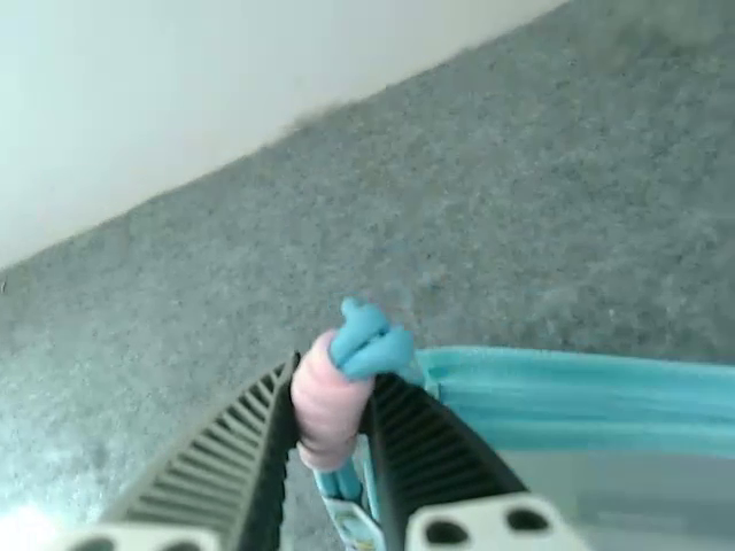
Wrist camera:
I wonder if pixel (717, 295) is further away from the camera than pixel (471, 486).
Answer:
Yep
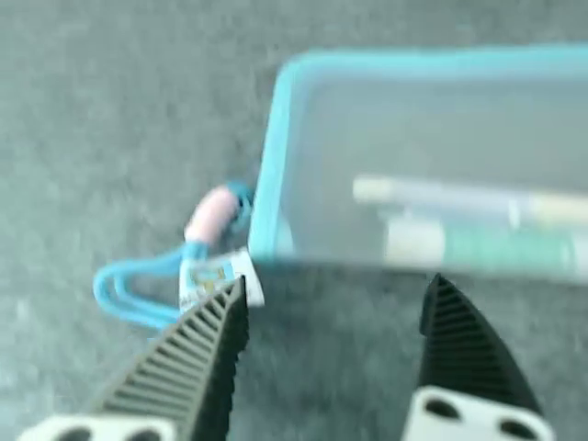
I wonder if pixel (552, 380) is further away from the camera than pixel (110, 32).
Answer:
Nope
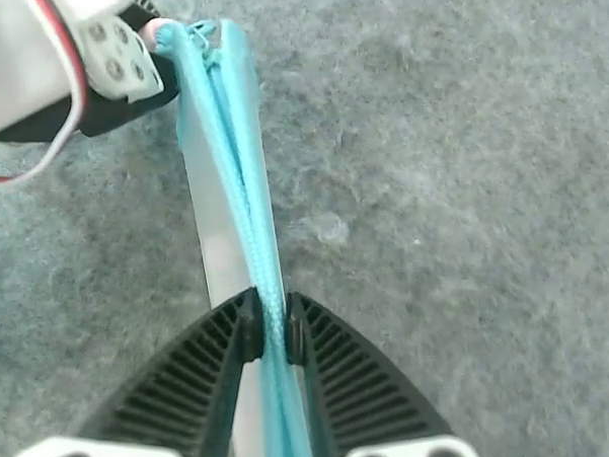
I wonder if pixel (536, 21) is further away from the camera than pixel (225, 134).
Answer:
Yep
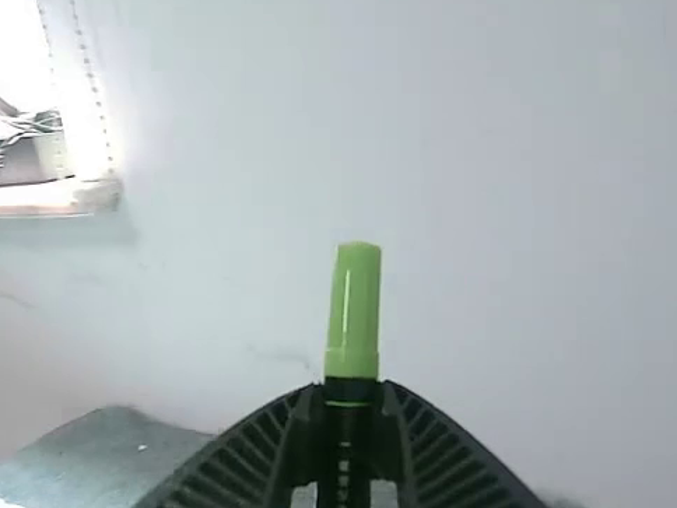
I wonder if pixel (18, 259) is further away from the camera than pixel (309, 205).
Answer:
Yep
